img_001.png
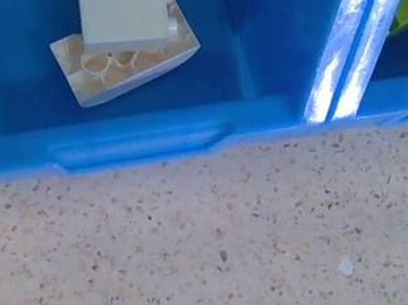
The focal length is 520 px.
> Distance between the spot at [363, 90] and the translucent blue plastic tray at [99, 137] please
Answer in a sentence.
The distance from the spot at [363, 90] to the translucent blue plastic tray at [99, 137] is 4.1 inches.
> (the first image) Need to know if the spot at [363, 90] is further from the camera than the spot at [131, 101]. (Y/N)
N
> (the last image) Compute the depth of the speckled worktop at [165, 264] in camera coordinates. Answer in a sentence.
The speckled worktop at [165, 264] has a depth from the camera of 9.9 inches.
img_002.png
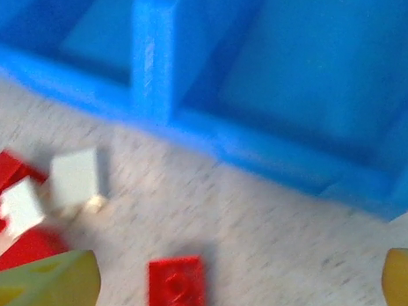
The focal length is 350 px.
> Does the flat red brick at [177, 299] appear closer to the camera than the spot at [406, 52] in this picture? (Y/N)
Y
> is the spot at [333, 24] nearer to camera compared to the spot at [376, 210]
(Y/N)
N
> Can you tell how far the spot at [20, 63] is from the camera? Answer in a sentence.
Looking through the camera, the spot at [20, 63] is about 9.4 inches away.
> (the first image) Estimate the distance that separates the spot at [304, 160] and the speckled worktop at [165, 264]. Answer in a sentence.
The straight-line distance between the spot at [304, 160] and the speckled worktop at [165, 264] is 3.6 inches.
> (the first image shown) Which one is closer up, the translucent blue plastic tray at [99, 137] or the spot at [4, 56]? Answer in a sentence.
From the camera's viewpoint, the closer of the translucent blue plastic tray at [99, 137] and the spot at [4, 56] is the translucent blue plastic tray at [99, 137].
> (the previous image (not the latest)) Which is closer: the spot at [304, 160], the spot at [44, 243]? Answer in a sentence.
Looking at the spot at [304, 160] and the spot at [44, 243], the camera sits closer to the spot at [44, 243].
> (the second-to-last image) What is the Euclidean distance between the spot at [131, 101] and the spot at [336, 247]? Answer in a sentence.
The spot at [131, 101] and the spot at [336, 247] are 5.0 inches apart.
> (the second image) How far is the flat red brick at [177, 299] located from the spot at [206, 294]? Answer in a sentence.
As the crow flies, the flat red brick at [177, 299] to the spot at [206, 294] is 1.0 inches.
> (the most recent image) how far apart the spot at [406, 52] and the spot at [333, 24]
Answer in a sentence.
The distance from the spot at [406, 52] to the spot at [333, 24] is 2.5 inches.
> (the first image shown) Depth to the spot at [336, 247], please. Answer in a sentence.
The distance from the camera to the spot at [336, 247] is 10.7 inches.
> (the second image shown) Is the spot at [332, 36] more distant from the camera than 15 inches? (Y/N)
N
